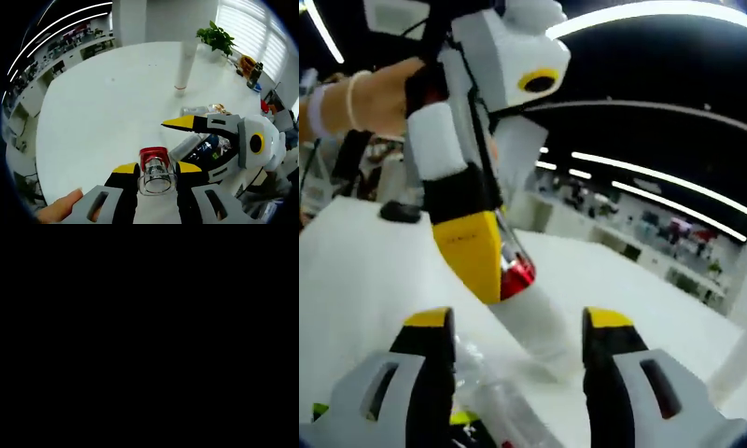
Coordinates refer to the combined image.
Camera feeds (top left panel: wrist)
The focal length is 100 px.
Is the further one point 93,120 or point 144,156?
point 93,120

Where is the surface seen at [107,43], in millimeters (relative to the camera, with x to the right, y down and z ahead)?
(-1537, -2413, 2276)

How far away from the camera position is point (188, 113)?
252mm

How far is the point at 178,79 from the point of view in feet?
0.900

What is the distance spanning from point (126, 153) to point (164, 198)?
13.4 centimetres

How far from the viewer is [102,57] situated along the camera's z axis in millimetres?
575

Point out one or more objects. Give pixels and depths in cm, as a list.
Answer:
- tall white tube (184, 63): 22.6 cm
- white round tabletop (102, 107): 28.4 cm

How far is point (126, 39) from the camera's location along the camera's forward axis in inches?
71.63

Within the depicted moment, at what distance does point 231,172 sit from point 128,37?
9.234ft

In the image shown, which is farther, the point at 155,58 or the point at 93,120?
the point at 155,58

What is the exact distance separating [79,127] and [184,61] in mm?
353

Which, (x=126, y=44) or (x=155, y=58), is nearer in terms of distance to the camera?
(x=155, y=58)

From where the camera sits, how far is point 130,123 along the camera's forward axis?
255 mm

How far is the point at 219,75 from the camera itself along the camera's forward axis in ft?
1.578

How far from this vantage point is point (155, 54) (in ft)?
1.913

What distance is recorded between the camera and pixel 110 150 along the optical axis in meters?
0.210

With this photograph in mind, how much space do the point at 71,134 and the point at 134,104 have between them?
0.226 meters

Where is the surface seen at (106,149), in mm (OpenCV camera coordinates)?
(-115, 74, 211)
